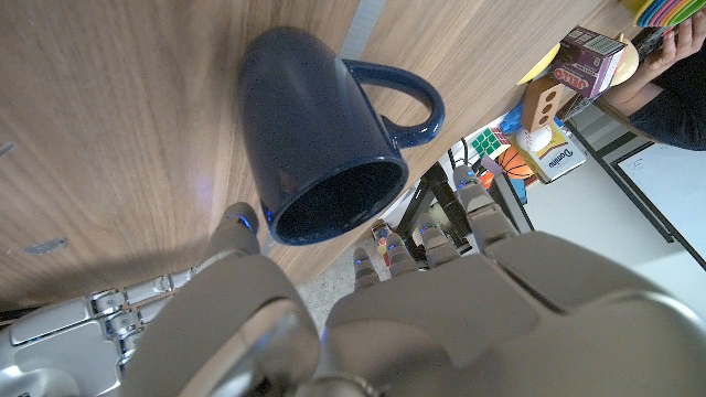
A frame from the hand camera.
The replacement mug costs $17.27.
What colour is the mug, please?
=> Dark blue
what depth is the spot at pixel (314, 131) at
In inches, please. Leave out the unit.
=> 4.4
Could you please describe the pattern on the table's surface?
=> The table's surface has a wood-grain pattern.
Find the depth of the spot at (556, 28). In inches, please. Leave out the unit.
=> 10.4
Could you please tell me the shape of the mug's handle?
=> The mug's handle is a curved loop.
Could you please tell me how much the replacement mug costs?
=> The replacement mug costs $17.27.
